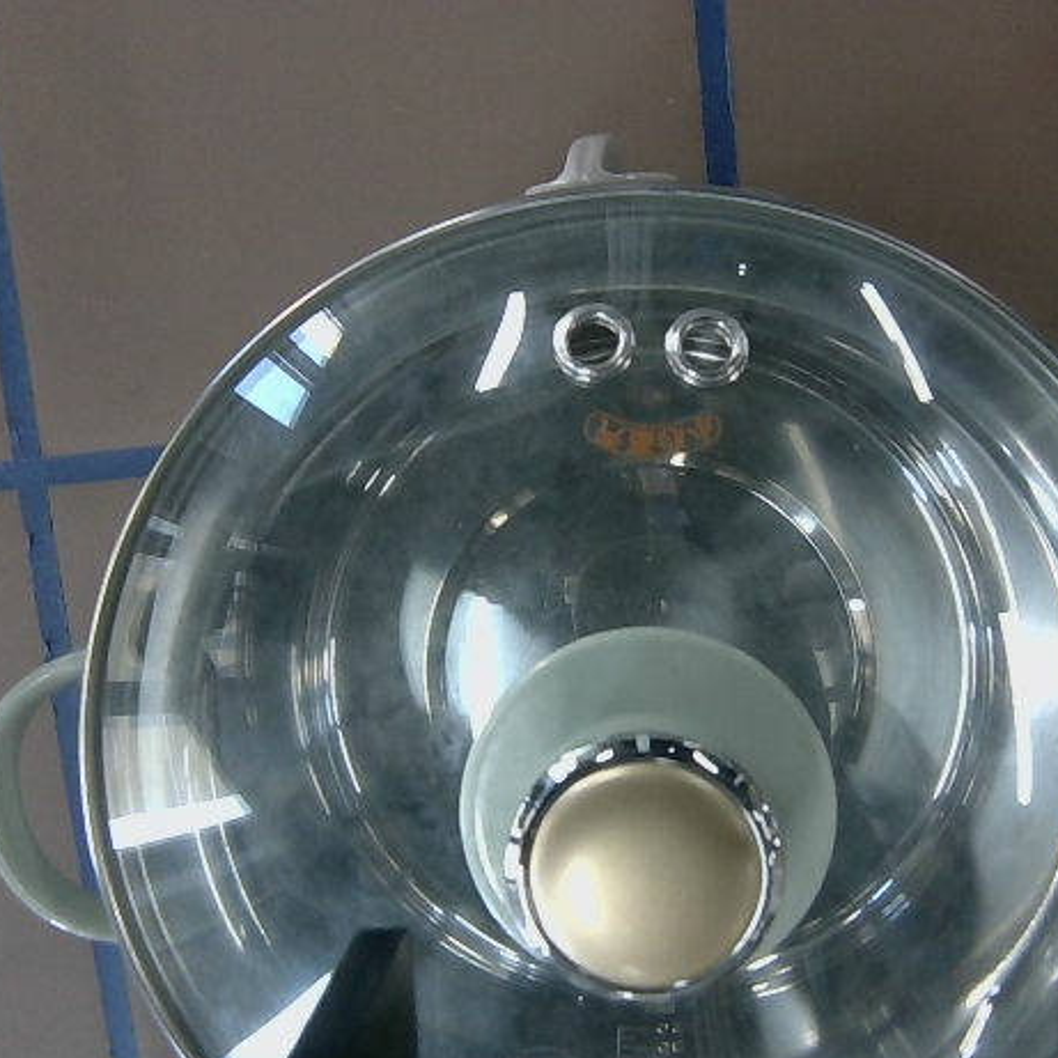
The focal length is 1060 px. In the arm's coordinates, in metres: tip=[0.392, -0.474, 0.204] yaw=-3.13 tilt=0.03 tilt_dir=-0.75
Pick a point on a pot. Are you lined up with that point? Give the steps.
Pot: pixel (744, 682)
Where the gripper would land: (728, 925)
Gap right in the image: about 0.004 m
Gap up in the image: about 0.034 m
Image right, in the arm's axes = (cos(yaw), sin(yaw)) = (cos(-3.13), sin(-3.13)) = (-1.000, -0.012)
Image up, in the arm's axes = (-sin(yaw), cos(yaw)) = (0.012, -1.000)
Move = gap right * image right + gap up * image up = 0.004 * (-1.000, -0.012) + 0.034 * (0.012, -1.000) = (-0.004, -0.034) m
New position = tip + move = (0.392, -0.474) + (-0.004, -0.034) = (0.388, -0.508) m
Length of the move = sqrt((-0.004)^2 + (-0.034)^2) = 0.034 m
Lined up (within 0.02 m)? 0.034 >= 0.02, so no
